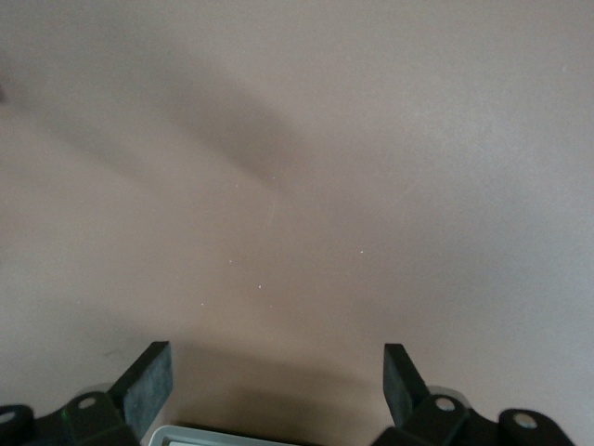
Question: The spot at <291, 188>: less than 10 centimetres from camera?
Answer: No

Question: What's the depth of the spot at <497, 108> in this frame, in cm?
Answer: 24.6 centimetres

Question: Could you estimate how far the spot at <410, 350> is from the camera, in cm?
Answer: 35.2 centimetres

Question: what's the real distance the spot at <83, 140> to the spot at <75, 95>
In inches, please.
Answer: 1.3 inches

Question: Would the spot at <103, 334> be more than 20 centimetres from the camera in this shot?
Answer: Yes

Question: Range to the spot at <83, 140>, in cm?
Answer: 26.7 centimetres

